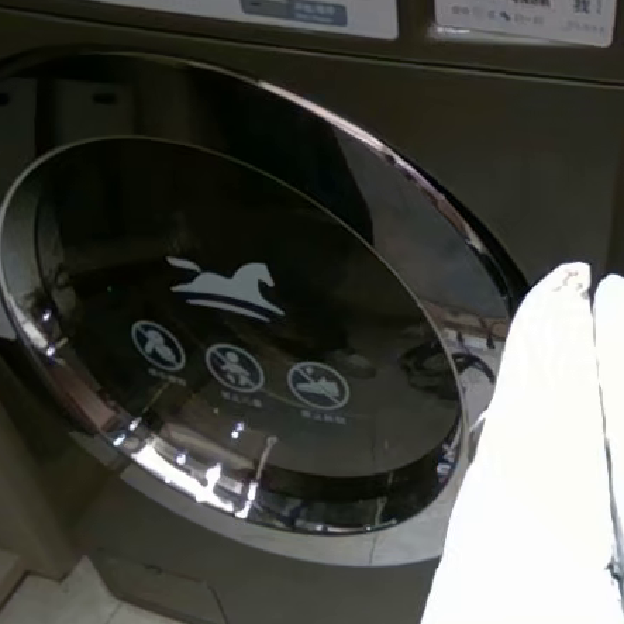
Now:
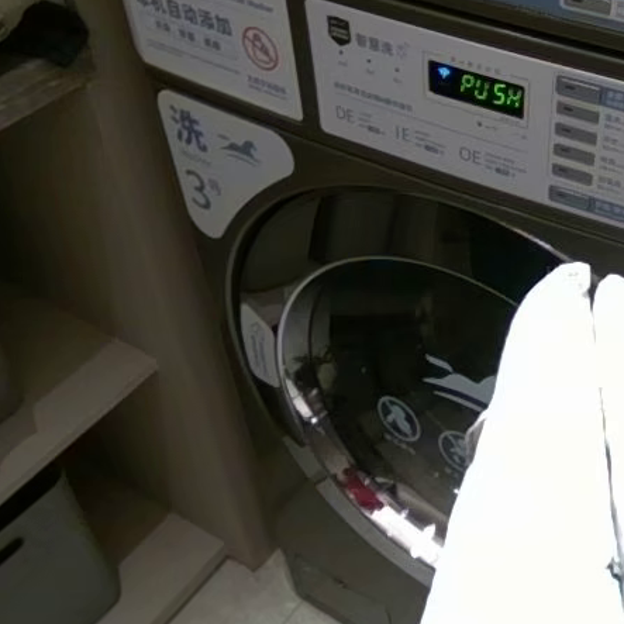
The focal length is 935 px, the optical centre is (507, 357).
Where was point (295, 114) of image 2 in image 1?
out of view
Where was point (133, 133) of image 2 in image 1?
out of view
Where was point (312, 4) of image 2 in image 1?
out of view
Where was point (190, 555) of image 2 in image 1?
out of view
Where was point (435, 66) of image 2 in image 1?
out of view
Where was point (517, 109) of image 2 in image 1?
out of view
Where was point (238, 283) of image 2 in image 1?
out of view
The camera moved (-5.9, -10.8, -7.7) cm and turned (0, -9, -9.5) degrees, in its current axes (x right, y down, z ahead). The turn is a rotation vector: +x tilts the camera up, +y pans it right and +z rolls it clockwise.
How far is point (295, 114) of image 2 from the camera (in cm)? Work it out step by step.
Match in image 1: out of view, so can't triangulate
Depth by eye ≈ 70.1 cm
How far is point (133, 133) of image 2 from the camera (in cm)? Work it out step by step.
Match in image 1: out of view, so can't triangulate
Depth by eye ≈ 86.2 cm
